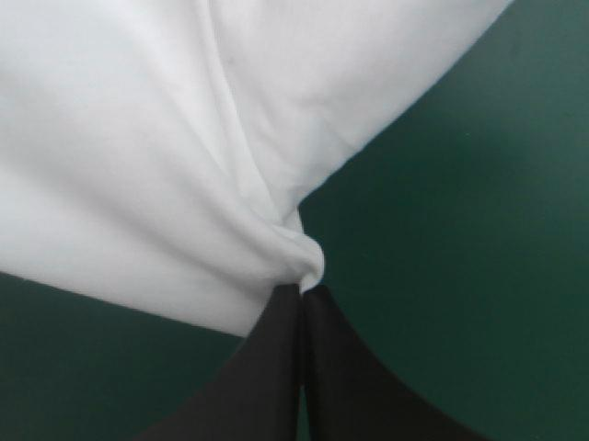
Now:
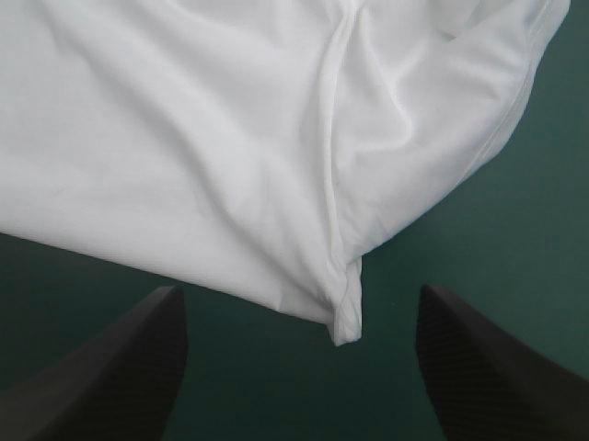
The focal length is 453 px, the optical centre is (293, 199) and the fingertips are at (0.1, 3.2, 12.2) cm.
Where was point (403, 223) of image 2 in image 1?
[383, 122]
